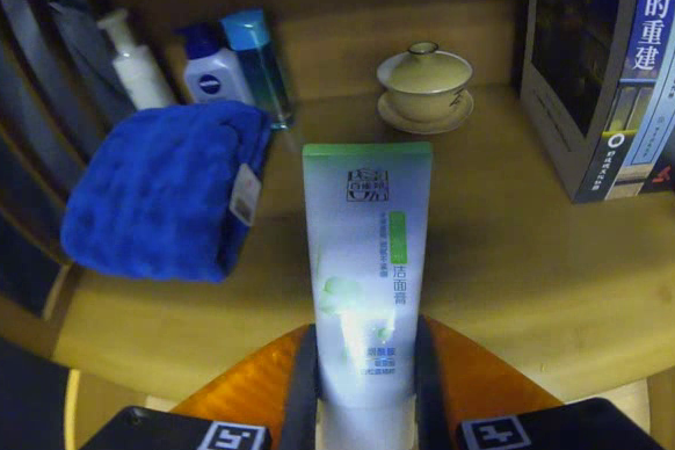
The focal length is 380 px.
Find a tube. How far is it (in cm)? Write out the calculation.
Pixel: (369, 304)
Edge pixels: (314, 300), (419, 300)
Size in pixels = 419 - 314 = 105 px
Real size: about 3.4 cm
Depth = focal length * real size / size in pixels = 380 * 3.4 / 105 = 12.3 cm
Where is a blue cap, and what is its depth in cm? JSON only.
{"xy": [245, 26], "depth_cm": 34.6}
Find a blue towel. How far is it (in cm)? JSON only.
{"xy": [152, 226], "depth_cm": 26.4}
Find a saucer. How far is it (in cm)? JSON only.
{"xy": [426, 128], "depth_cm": 40.6}
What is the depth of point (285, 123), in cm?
44.2
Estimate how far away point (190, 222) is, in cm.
26.4
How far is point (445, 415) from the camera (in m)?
0.076
